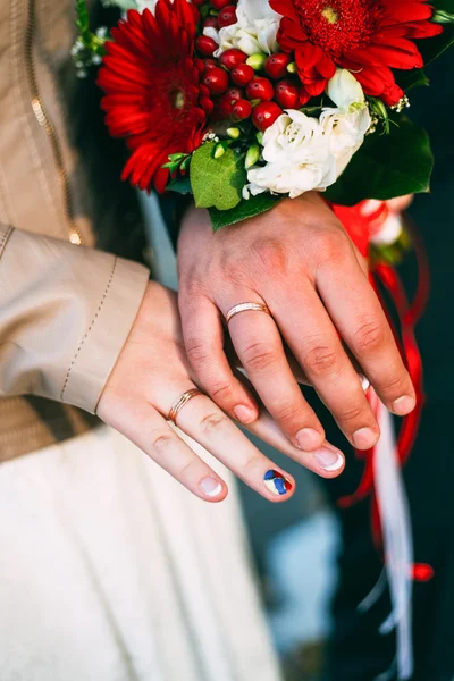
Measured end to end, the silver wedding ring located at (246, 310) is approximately 22mm.
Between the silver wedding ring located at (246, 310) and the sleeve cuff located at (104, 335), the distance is 79mm.
